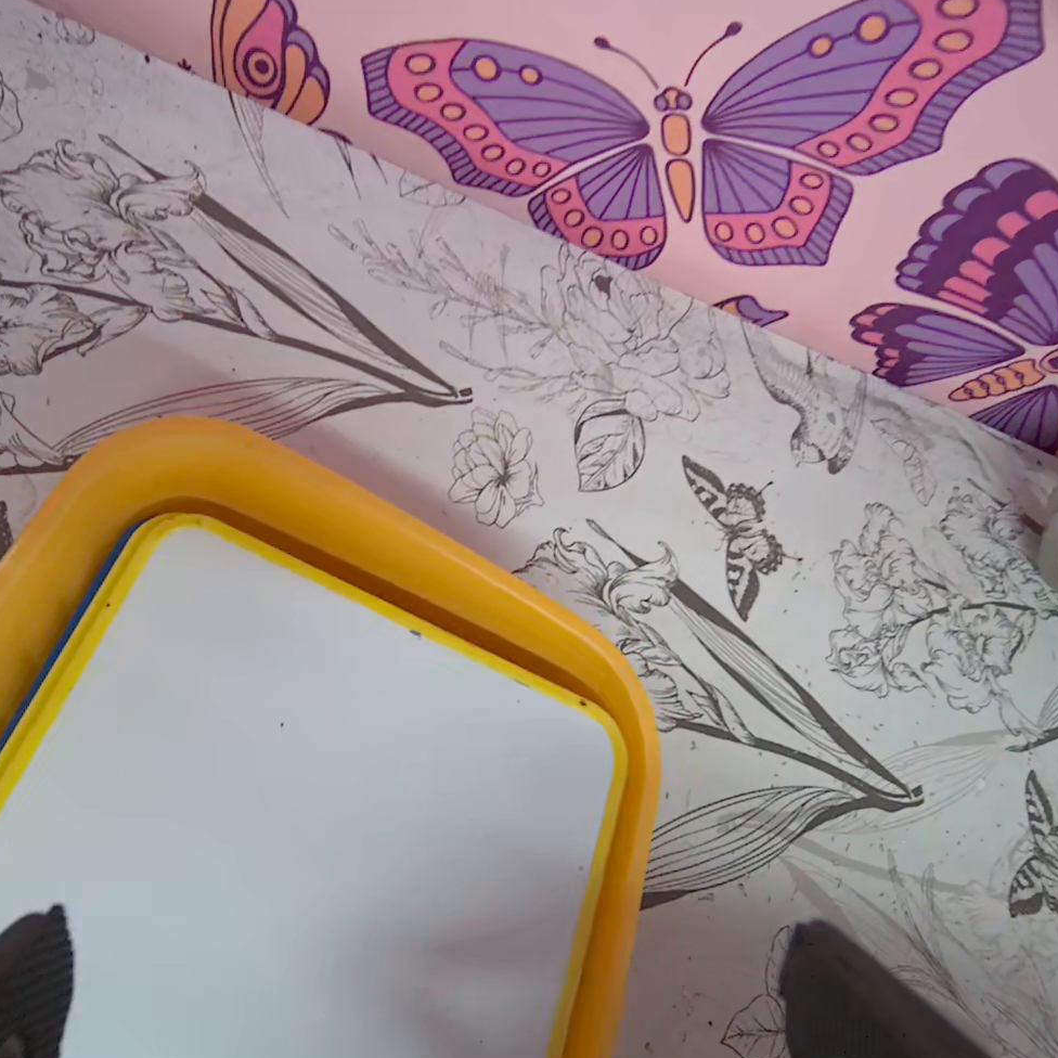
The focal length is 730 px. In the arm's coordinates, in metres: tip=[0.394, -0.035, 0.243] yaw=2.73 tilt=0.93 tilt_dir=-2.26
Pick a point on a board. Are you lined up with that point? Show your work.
Board: pixel (304, 809)
Where the gripper would land if lowered vertically: (231, 913)
Error right in the picture ≈ 0.017 m
Error up in the picture ≈ 0.033 m
Picture right, in the arm's axes = (cos(yaw), sin(yaw)) = (cos(2.73), sin(2.73)) = (-0.916, 0.400)
Picture up, in the arm's axes = (-sin(yaw), cos(yaw)) = (-0.400, -0.916)
Move = error right * picture right + error up * picture up = 0.017 * (-0.916, 0.400) + 0.033 * (-0.400, -0.916) = (-0.029, -0.023) m
New position = tip + move = (0.394, -0.035) + (-0.029, -0.023) = (0.365, -0.058) m
Distance to move = sqrt((-0.029)^2 + (-0.023)^2) = 0.037 m
Lined up (within 0.02 m)? 0.037 >= 0.02, so no
